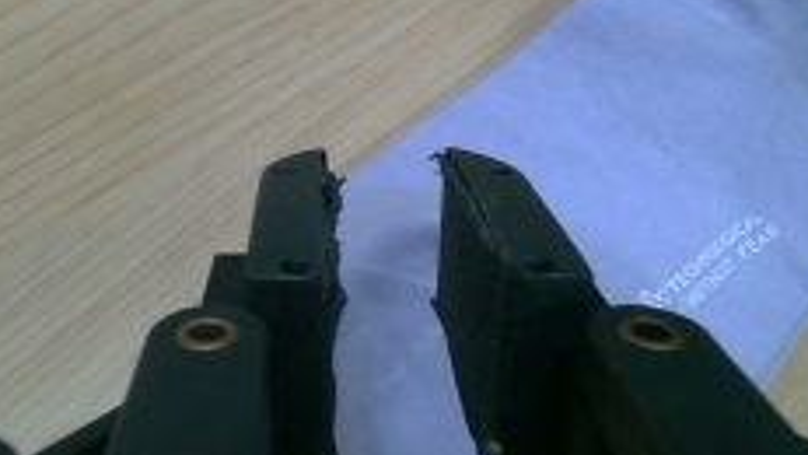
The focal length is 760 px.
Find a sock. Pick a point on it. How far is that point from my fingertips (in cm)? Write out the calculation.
Where the fingertips would meet: at (372, 222), depth ≈ 11.4 cm
Sock: at (778, 89), depth ≈ 18.3 cm
Forward = object depth − fingertip depth = 18.3 − 11.4 = 6.9 cm
Right of the fingertips ≈ 10.4 cm
Down from the fingertips ≈ -2.8 cm
Distance = √(forward² + right² + down²) = √(6.9² + 10.4² + (-2.8)²) = 12.8 cm
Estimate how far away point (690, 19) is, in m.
0.188
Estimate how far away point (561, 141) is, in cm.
17.3
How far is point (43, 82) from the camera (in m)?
0.173
